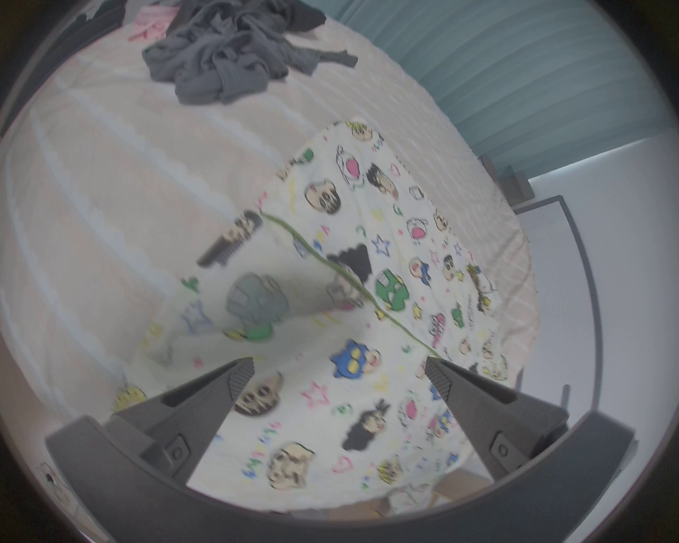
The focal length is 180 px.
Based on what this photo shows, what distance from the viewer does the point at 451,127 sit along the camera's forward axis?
0.677m

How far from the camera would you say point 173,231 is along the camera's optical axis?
0.355 feet

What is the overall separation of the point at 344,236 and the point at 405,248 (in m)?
0.096

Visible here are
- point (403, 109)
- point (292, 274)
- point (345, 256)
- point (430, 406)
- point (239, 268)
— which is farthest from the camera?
point (403, 109)

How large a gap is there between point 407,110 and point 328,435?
692mm

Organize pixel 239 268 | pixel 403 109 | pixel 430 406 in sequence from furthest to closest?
pixel 403 109 > pixel 430 406 > pixel 239 268

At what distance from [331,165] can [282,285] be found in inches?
5.83

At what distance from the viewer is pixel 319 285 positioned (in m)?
0.163

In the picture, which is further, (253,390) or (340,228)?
(340,228)

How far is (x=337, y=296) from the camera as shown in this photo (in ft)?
0.555

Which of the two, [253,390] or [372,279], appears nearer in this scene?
[253,390]

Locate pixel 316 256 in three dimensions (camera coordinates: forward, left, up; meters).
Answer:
(0.165, 0.021, 0.014)

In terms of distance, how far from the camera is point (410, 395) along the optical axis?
0.639ft

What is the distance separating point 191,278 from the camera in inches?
4.37

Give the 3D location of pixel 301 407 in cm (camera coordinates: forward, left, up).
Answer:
(13.0, 3.1, -11.5)

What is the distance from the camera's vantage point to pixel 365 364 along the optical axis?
0.169m

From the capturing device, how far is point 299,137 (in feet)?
0.596

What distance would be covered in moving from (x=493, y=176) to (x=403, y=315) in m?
1.559

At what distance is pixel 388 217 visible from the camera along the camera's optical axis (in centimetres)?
22.8

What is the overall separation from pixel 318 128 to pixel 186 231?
0.200m

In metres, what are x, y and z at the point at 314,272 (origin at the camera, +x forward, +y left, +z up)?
(0.163, 0.022, 0.000)

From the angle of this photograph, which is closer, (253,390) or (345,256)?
(253,390)

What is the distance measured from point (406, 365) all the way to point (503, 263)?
62.4cm
